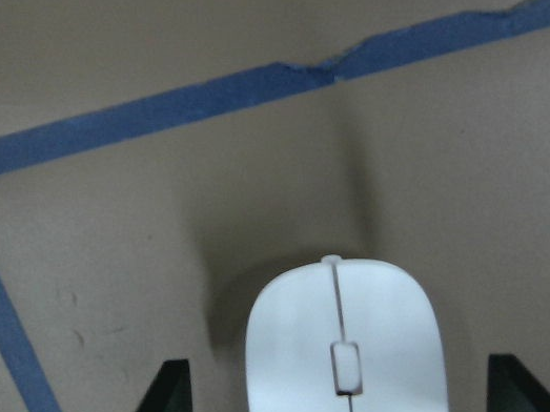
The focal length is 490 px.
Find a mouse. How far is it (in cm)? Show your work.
Location: (345, 362)
Edges: (245, 349), (442, 349)
Size in pixels = 442 - 245 = 197 px
Physical size: about 5.7 cm
Distance from the camera = focal length * physical size / size in pixels = 490 * 5.7 / 197 = 14.2 cm
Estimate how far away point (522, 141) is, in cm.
14.8
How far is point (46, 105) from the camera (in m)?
0.137
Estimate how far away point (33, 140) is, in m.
0.139
